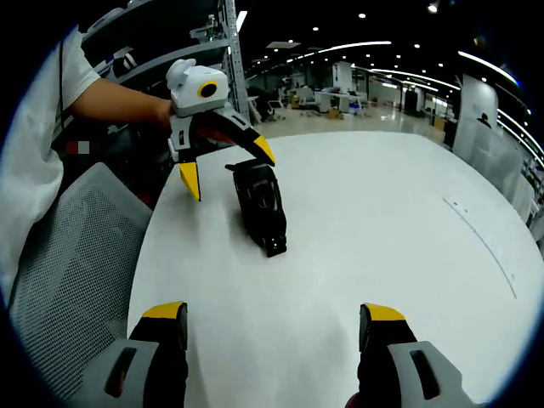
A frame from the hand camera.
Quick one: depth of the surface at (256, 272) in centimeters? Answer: ~18.6 cm
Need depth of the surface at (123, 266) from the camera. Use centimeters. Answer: ~21.1 cm
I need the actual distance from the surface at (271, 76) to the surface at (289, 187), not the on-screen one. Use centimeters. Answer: ~571.2 cm
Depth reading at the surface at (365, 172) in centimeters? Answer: ~31.9 cm
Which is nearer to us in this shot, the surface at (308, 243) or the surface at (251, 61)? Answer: the surface at (308, 243)
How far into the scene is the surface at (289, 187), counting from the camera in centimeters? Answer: ~30.0 cm
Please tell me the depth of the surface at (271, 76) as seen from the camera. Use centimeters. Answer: ~424.1 cm
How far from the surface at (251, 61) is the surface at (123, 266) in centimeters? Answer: ~585.9 cm
